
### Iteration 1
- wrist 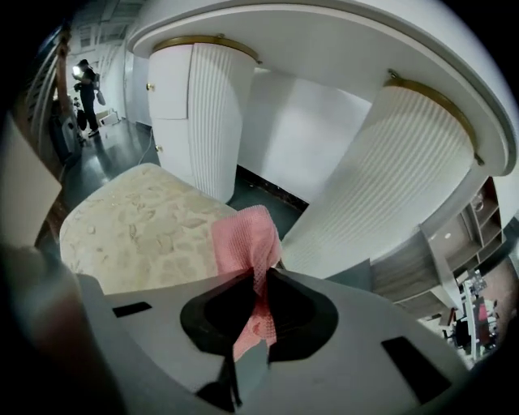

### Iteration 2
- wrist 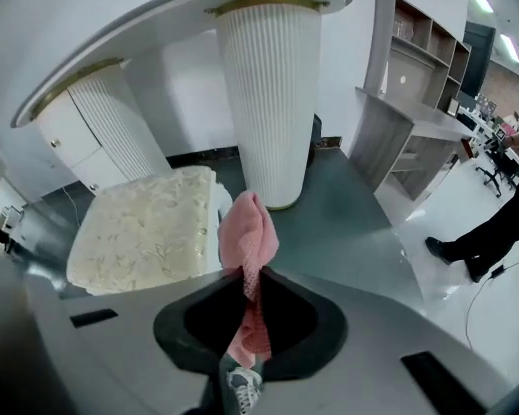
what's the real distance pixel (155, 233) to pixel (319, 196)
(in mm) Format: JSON {"result_mm": 722}
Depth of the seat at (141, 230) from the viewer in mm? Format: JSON {"result_mm": 204}
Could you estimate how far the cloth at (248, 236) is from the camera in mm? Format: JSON {"result_mm": 112}
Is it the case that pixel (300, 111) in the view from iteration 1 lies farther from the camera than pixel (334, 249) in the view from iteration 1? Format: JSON {"result": true}
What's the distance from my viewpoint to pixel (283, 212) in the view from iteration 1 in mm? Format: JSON {"result_mm": 812}
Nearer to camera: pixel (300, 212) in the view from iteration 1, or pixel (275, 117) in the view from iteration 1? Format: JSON {"result": "pixel (275, 117) in the view from iteration 1"}
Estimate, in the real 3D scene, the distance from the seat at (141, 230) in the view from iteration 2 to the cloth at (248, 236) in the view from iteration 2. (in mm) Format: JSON {"result_mm": 204}
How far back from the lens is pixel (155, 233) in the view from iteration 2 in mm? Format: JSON {"result_mm": 201}
